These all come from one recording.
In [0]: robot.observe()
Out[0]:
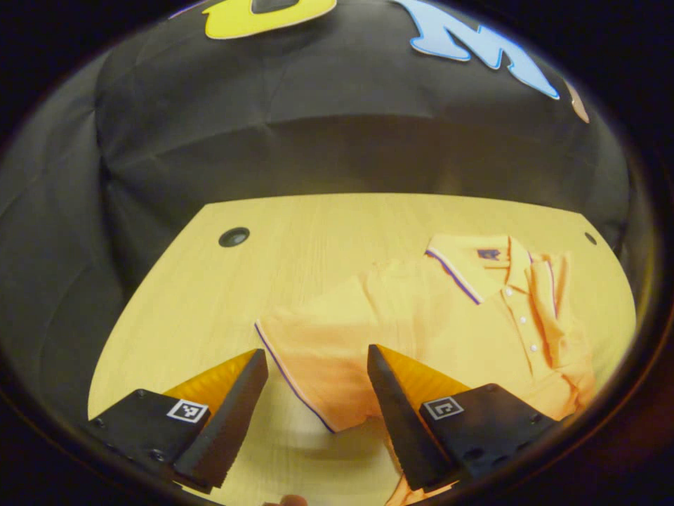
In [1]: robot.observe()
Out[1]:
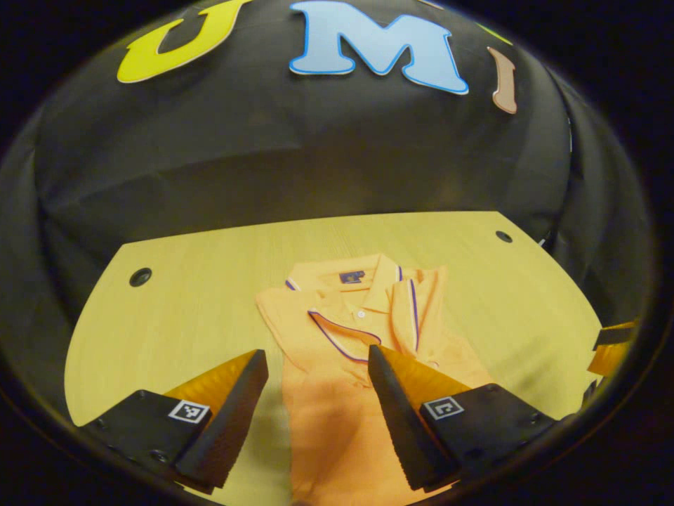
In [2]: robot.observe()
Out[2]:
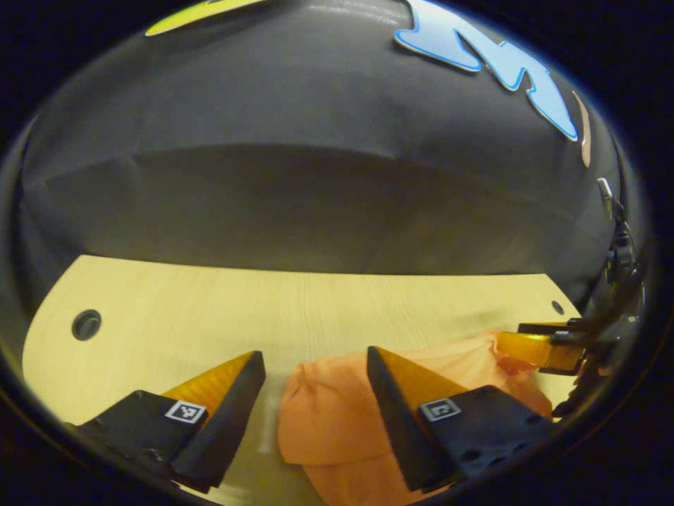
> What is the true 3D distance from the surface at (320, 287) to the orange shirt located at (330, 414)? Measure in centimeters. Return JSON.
{"result_cm": 19.3}
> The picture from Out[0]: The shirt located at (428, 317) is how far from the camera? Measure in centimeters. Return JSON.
{"result_cm": 22.3}
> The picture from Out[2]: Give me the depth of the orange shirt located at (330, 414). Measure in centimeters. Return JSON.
{"result_cm": 15.4}
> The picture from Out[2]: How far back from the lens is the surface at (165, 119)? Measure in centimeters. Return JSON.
{"result_cm": 15.9}
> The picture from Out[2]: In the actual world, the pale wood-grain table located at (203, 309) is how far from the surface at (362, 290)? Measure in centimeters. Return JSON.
{"result_cm": 21.8}
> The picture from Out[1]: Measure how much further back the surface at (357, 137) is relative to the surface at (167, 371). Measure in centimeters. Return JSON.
{"result_cm": 20.7}
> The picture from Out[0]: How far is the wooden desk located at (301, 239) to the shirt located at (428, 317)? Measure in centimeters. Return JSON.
{"result_cm": 22.6}
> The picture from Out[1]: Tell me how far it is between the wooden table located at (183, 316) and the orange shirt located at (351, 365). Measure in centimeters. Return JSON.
{"result_cm": 26.5}
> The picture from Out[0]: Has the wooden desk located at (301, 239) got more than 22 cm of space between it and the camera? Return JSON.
{"result": true}
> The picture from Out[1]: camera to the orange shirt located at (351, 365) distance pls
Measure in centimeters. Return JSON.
{"result_cm": 22.6}
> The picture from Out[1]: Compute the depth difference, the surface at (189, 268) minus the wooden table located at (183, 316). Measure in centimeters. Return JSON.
{"result_cm": 8.9}
